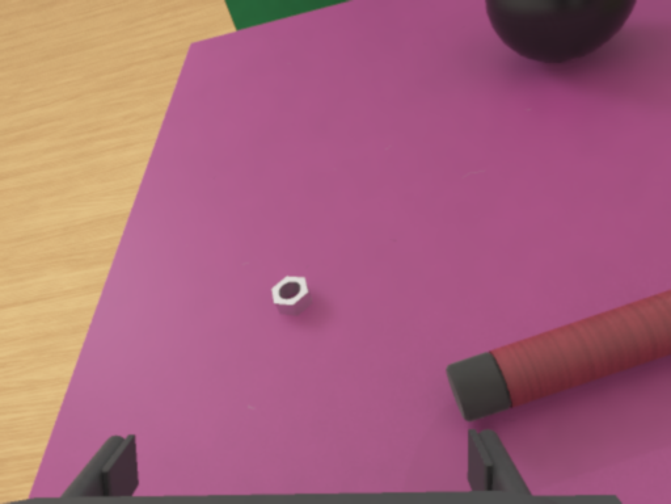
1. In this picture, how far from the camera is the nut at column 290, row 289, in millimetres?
Depth: 231 mm.
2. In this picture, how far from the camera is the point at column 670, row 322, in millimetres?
Depth: 167 mm.
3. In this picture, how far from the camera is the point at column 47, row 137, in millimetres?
Depth: 2205 mm.
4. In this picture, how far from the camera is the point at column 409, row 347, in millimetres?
Depth: 202 mm.
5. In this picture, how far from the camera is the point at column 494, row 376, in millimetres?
Depth: 168 mm.
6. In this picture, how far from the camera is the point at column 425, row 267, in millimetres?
Depth: 225 mm.
